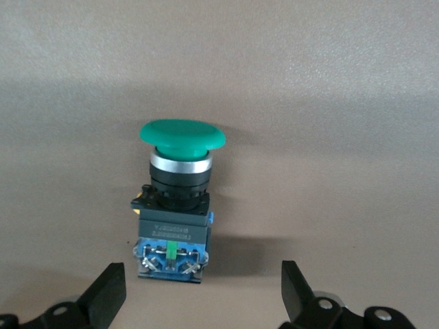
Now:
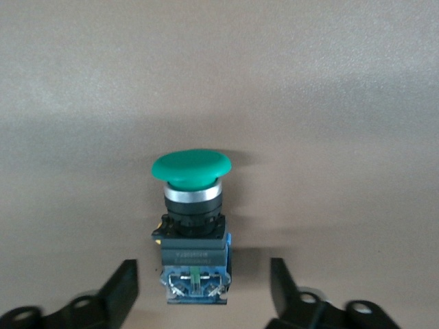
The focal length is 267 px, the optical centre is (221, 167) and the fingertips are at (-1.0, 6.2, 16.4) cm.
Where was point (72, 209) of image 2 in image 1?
[42, 167]
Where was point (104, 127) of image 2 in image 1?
[90, 80]
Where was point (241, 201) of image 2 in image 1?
[227, 181]
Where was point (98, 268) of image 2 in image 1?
[65, 234]
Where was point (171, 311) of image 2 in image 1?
[140, 285]
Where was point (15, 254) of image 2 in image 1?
out of view
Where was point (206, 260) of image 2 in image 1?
[186, 236]
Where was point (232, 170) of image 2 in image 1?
[225, 146]
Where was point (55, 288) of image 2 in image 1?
[12, 251]
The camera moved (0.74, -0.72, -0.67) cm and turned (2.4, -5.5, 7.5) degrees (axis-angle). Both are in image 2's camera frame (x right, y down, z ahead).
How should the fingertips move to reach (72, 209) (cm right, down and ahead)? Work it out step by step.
Same point in image 1: (42, 167)
Lens distortion: small
With the camera's turn undone = (42, 167) rotated by (-2.4, 5.5, -7.5) degrees = (79, 198)
Shift in y = 198 − 209 = -11 px
Pixels from centre = 198 − 167 = 31 px
Depth = (focal length × move down − pixels from centre × move ahead) ÷ shift = (267 × (-0.72) − 31 × (-0.67)) ÷ (-11) = (-192.24 − (-20.77)) ÷ (-11) = -171.47 ÷ (-11) = 15.6 cm
Right of the camera ≈ -8.9 cm
Down from the camera ≈ 2.5 cm
Offset = (right, down, depth) − fingertips = (-8.9, 2.5, 15.6) − (-1.0, 6.2, 16.4) = (-7.9, -3.7, -0.8) cm
Would the fingertips close on that exact spot? no
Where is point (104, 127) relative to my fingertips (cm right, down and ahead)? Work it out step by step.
Same point in image 1: (90, 80)
Lens distortion: small
With the camera's turn undone = (90, 80) rotated by (-2.4, 5.5, -7.5) degrees = (113, 111)
Shift in y = 111 − 127 = -16 px
Pixels from centre = 111 − 167 = -56 px
Depth = (focal length × move down − pixels from centre × move ahead) ÷ shift = (267 × (-0.72) − (-56) × (-0.67)) ÷ (-16) = (-192.24 − 37.52) ÷ (-16) = -229.76 ÷ (-16) = 14.4 cm
Right of the camera = (x − centre x) × depth ÷ focal length = (104 − 221) × 14.4 ÷ 267 = -6.3 cm
Down from the camera = (y − centre y) × depth ÷ focal length = (127 − 167) × 14.4 ÷ 267 = -2.2 cm
Offset = (right, down, depth) − fingertips = (-6.3, -2.2, 14.4) − (-1.0, 6.2, 16.4) = (-5.3, -8.4, -2.0) cm
Would the fingertips close on that exact spot? no
